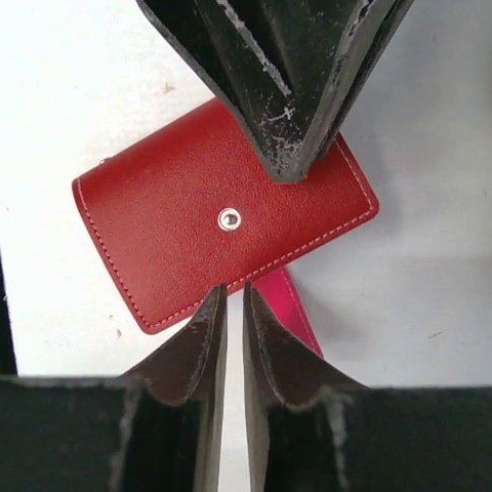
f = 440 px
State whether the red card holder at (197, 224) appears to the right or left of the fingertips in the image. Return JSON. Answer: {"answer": "left"}
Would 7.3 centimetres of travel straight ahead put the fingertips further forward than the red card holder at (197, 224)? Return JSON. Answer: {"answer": true}
